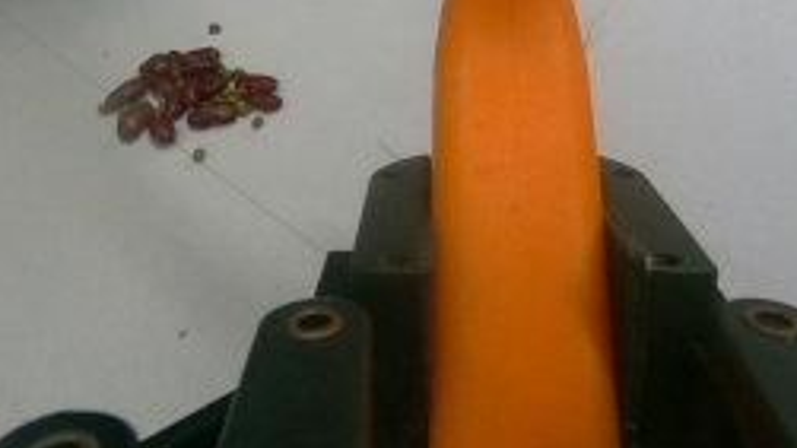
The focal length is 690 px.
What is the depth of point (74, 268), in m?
0.223
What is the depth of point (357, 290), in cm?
7.7
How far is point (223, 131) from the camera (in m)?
0.259
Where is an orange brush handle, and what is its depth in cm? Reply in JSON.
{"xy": [522, 351], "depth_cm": 7.9}
